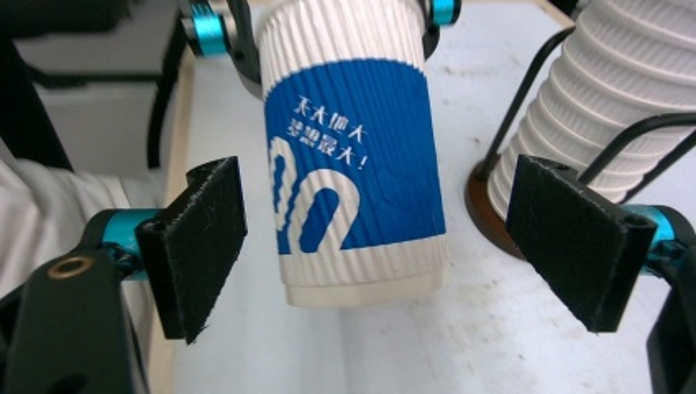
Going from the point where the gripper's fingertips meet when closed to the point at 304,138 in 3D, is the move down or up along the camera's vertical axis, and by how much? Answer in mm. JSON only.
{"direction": "up", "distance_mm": 23}

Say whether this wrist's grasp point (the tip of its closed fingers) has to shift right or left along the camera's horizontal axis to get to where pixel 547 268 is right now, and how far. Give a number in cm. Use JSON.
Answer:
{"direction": "right", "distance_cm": 4.2}

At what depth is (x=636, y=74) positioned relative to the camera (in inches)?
6.38

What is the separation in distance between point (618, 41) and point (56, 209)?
1.219ft

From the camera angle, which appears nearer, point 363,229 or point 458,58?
point 363,229

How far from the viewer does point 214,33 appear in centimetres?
13.7

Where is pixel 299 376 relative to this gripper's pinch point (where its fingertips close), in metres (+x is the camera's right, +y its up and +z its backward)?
(-0.035, -0.093, -0.084)

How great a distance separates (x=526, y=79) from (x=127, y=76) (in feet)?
4.88

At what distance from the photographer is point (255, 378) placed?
19.4 cm

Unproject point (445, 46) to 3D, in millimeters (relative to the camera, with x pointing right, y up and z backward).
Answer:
(124, 190, -452)

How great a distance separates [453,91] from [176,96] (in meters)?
0.29

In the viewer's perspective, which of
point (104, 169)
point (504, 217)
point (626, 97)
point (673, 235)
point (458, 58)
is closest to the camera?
point (673, 235)

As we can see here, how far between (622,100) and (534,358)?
15.1 centimetres

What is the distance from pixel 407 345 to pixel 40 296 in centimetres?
19.1

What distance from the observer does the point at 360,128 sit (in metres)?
0.10

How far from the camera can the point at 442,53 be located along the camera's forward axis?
439mm

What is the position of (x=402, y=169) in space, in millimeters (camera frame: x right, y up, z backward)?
(16, 8, -104)

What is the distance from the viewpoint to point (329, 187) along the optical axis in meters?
0.10

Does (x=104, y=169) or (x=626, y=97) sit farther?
(x=104, y=169)

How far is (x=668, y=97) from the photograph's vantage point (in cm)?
16.3

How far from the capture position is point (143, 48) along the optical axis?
147.5 cm

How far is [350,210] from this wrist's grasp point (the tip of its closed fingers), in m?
0.01

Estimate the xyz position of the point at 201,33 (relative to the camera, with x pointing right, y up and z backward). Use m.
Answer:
(-0.057, 0.063, -0.137)

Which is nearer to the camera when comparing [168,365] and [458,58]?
[168,365]

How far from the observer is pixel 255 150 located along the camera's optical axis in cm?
30.5

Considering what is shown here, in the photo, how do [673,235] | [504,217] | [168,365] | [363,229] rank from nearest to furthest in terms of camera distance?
1. [673,235]
2. [363,229]
3. [168,365]
4. [504,217]

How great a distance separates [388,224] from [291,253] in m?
0.03
